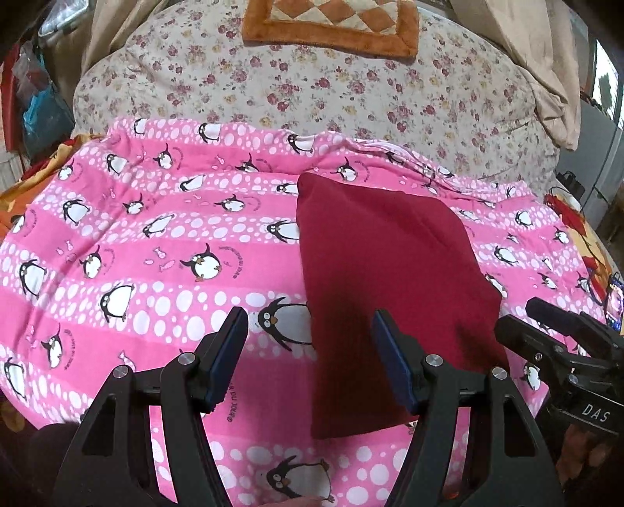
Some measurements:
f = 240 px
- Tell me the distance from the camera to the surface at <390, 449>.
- 141 millimetres
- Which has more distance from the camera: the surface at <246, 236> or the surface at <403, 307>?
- the surface at <246, 236>
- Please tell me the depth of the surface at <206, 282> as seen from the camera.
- 232 millimetres
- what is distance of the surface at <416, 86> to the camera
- 417 millimetres
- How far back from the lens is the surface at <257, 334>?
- 199 millimetres
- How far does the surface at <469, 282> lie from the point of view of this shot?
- 181 millimetres
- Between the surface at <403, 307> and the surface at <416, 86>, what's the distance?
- 531 millimetres
